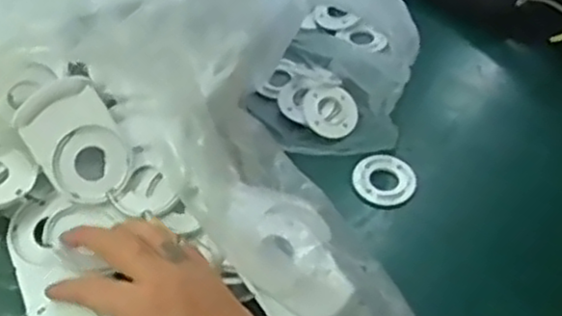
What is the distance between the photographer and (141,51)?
1.486ft

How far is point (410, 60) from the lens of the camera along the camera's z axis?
0.523 metres

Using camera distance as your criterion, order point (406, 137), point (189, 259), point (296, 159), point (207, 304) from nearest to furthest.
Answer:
point (207, 304)
point (189, 259)
point (296, 159)
point (406, 137)

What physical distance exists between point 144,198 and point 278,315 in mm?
124

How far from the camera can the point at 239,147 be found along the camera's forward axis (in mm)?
498

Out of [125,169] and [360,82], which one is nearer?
[125,169]

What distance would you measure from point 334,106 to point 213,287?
8.24 inches

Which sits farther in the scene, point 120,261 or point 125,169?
point 125,169

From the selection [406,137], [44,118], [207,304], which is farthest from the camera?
[406,137]

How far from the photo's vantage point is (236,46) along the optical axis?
1.645ft

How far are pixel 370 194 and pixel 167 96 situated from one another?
163 millimetres

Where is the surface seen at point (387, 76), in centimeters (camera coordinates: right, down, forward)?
(7.7, -6.0, 52.0)

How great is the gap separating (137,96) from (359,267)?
18.6cm

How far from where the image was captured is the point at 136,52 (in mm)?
455

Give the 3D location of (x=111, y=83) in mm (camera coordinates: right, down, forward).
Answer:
(-116, -51, 473)

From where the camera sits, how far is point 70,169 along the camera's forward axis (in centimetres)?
47.2

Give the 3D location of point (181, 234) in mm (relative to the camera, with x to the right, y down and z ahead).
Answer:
(-67, 51, 472)

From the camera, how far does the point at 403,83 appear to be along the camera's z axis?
50.1 cm

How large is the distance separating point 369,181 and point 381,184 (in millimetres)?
16

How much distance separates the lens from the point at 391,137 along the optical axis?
0.537 metres

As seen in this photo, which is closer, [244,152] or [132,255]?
[132,255]

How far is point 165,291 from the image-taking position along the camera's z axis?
0.373 m

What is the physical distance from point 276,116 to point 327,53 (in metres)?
0.084
